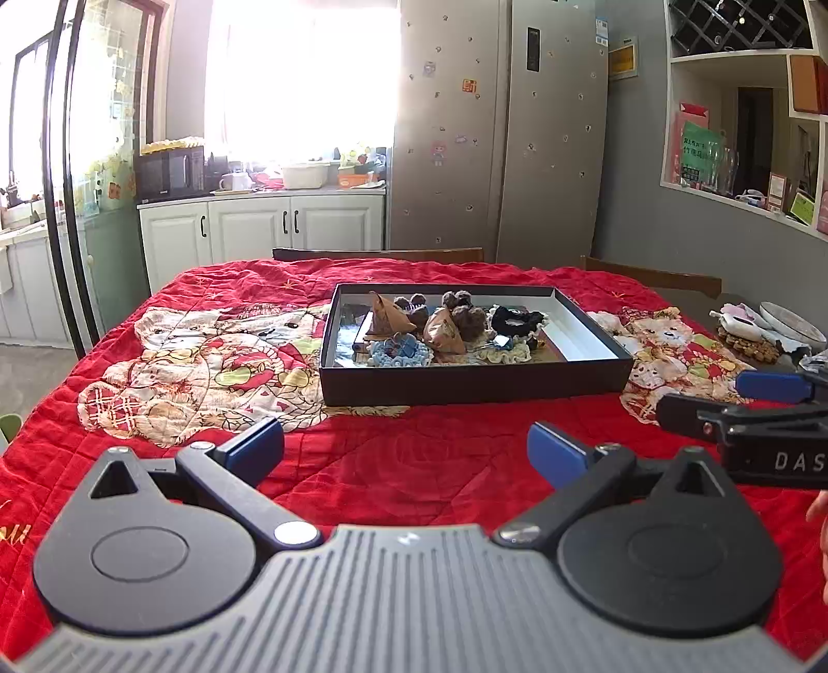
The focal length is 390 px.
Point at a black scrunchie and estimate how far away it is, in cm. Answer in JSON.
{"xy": [517, 317], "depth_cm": 46.3}
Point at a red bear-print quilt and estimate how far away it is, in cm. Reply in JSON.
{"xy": [206, 362], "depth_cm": 39.4}
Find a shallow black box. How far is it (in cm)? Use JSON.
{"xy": [466, 386], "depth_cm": 34.5}
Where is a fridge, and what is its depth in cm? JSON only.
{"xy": [496, 129], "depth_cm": 135.2}
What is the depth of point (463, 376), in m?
0.34
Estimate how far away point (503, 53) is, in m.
1.21
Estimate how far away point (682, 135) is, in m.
0.98
